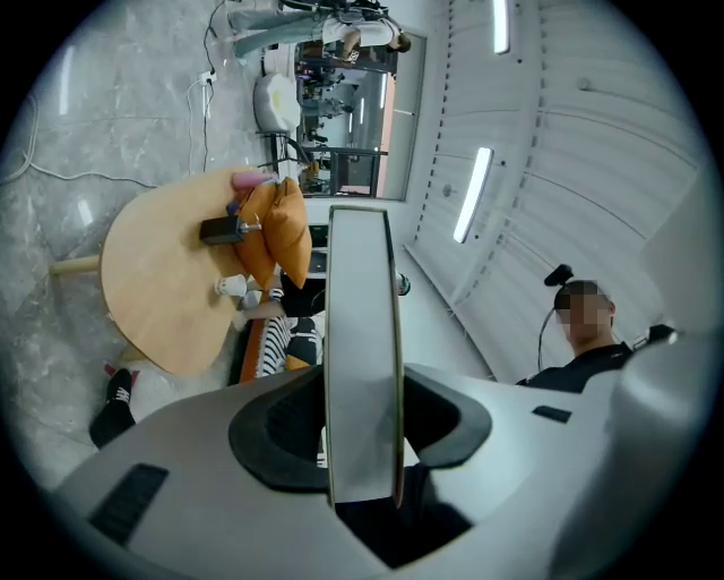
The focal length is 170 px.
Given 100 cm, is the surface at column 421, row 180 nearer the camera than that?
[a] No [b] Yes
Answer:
a
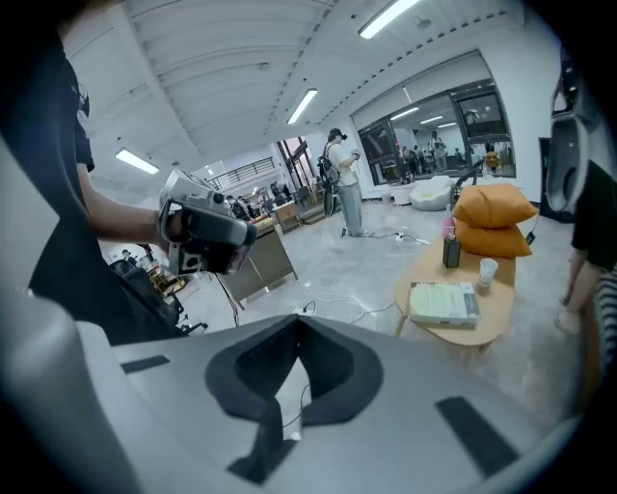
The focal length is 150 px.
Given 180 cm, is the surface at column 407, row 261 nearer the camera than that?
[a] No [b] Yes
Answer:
b
